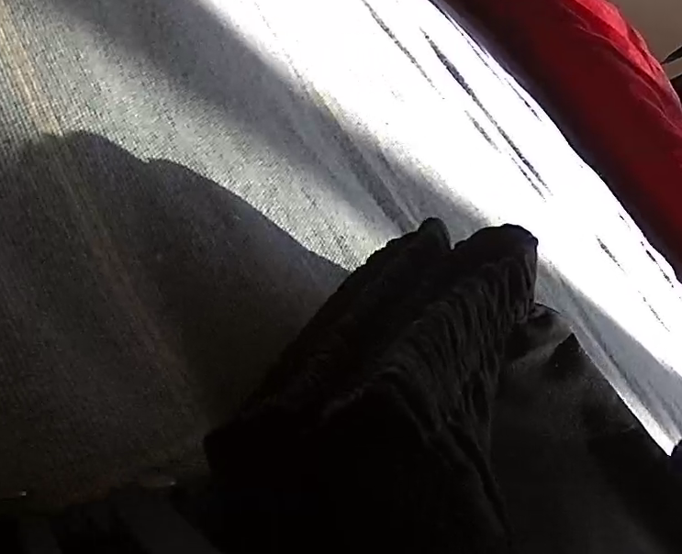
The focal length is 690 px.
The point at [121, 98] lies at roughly 7 inches from the camera.
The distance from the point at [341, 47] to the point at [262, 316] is 8 inches.
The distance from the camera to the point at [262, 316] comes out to 6 inches.
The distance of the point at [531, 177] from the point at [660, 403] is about 7 inches.
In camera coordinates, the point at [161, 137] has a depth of 7 inches.
